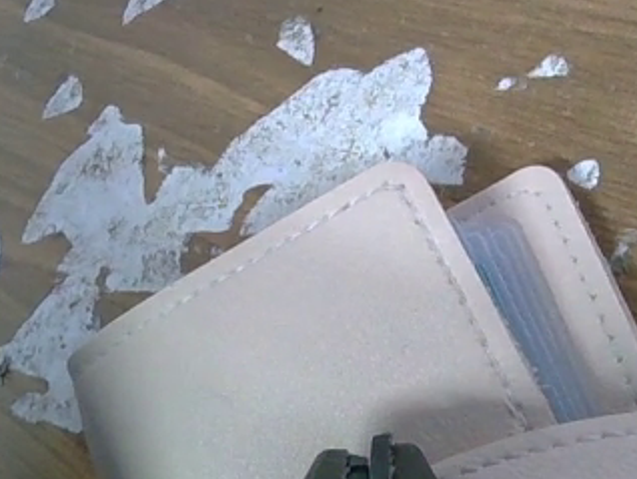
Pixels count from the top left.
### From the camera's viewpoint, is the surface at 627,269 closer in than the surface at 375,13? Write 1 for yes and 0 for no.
1

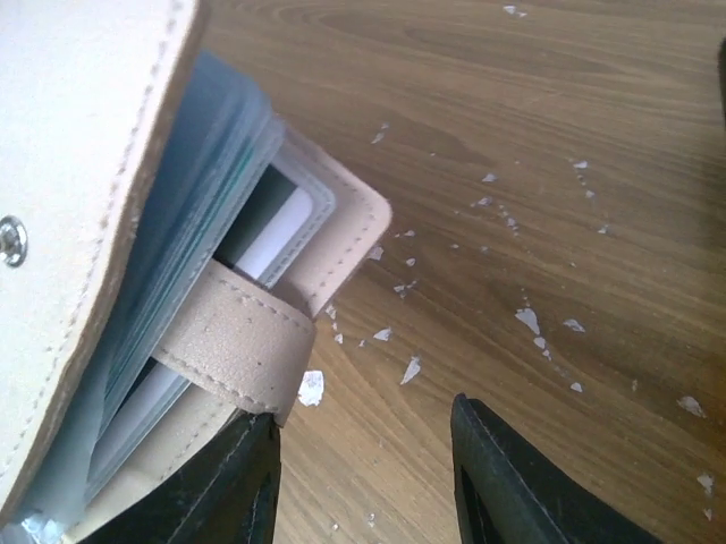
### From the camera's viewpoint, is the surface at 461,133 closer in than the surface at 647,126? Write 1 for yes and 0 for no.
0

